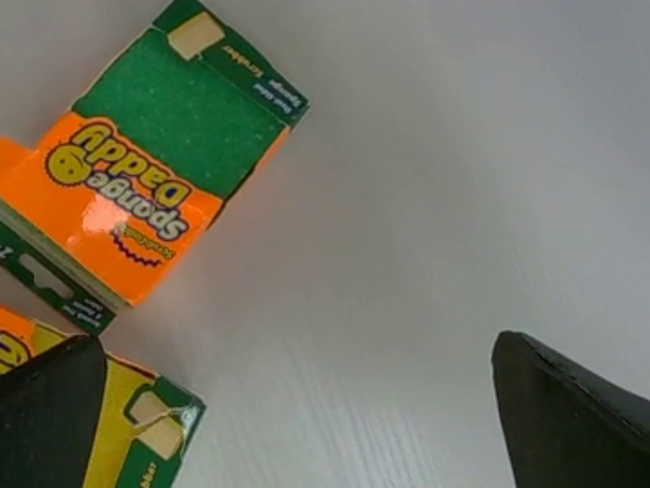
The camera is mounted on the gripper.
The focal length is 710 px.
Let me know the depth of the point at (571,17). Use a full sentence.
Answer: The distance between the camera and the point at (571,17) comes out to 41.9 centimetres.
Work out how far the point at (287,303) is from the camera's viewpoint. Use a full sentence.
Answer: The point at (287,303) appears at a camera distance of 33.4 centimetres.
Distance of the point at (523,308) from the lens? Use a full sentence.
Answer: The point at (523,308) sits 37.7 centimetres from the camera.
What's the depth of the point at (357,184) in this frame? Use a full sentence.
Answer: The point at (357,184) has a depth from the camera of 35.6 centimetres.
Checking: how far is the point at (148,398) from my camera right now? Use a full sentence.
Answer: The distance from the camera to the point at (148,398) is 25.9 centimetres.
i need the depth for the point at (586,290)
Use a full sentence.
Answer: From the viewpoint of this photo, the point at (586,290) is 39.3 centimetres away.
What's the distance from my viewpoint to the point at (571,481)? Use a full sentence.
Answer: The point at (571,481) appears at a camera distance of 10.7 centimetres.
